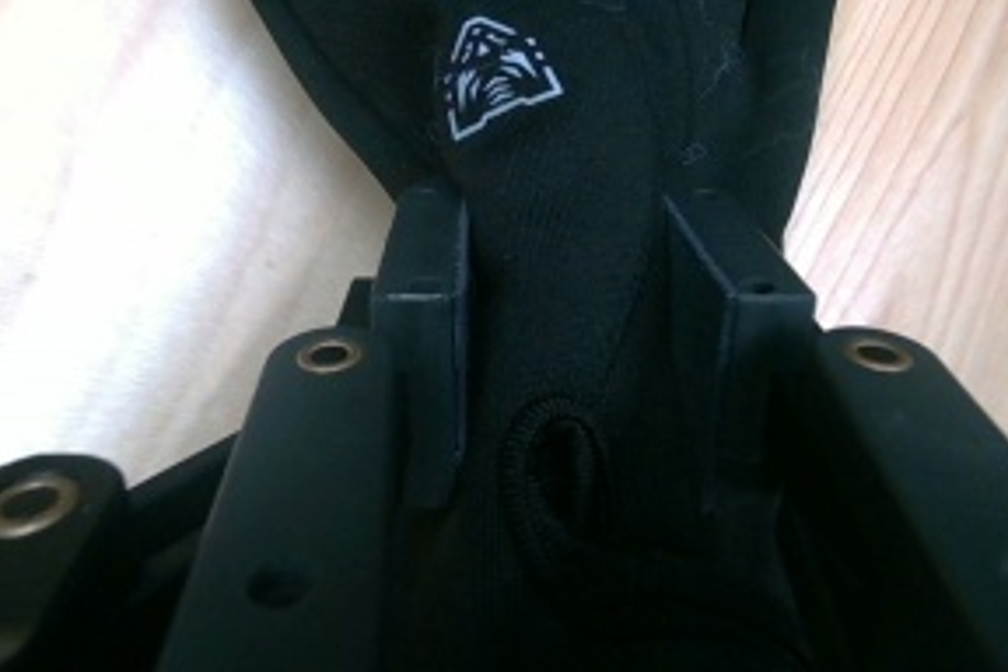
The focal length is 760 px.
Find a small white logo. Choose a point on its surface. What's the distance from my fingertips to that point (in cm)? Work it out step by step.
Where the fingertips would meet: pixel (575, 265), depth ≈ 11.2 cm
Small white logo: pixel (498, 78), depth ≈ 10.2 cm
Forward = object depth − fingertip depth = 10.2 − 11.2 = -1.0 cm
Right of the fingertips ≈ -1.1 cm
Down from the fingertips ≈ -2.5 cm
Straight-line distance = √(forward² + right² + down²) = √((-1.0)² + (-1.1)² + (-2.5)²) = 2.9 cm
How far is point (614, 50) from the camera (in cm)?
10.5
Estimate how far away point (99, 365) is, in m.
0.118
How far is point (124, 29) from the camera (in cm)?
13.4
